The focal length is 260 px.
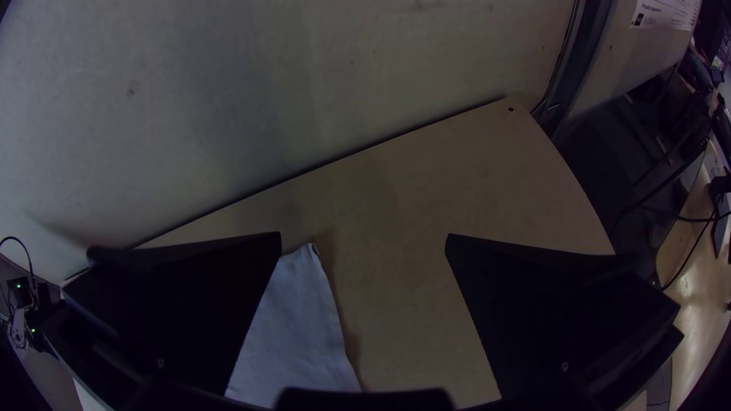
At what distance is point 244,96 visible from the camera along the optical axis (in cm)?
20.6

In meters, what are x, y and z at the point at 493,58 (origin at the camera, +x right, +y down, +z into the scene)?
(0.146, -0.130, 0.251)

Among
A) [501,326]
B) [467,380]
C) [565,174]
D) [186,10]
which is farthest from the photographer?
[565,174]

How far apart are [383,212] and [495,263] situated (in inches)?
7.32

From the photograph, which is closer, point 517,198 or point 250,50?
point 250,50

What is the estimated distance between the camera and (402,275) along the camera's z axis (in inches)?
8.74

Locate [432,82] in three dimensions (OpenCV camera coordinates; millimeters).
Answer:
(72, -96, 258)

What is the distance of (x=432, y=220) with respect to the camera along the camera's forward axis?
241 millimetres

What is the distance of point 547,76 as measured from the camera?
0.303 metres

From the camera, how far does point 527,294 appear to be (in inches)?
2.12

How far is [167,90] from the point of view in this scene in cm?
16.8

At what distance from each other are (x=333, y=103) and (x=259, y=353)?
264 millimetres

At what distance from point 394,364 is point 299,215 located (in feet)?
0.578

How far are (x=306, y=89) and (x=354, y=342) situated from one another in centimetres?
23.1

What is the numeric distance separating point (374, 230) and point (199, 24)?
234 mm

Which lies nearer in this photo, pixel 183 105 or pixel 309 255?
pixel 183 105

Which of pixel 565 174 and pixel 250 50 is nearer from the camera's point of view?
pixel 250 50

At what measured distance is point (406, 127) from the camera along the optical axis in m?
0.304

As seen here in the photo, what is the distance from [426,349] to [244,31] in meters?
0.296

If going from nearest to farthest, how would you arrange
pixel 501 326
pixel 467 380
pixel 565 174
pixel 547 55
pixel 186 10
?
pixel 501 326, pixel 186 10, pixel 467 380, pixel 565 174, pixel 547 55

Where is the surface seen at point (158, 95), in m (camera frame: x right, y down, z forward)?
(-0.177, -0.068, 0.167)

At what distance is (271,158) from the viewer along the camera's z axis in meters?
0.279

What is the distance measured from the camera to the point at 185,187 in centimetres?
26.8
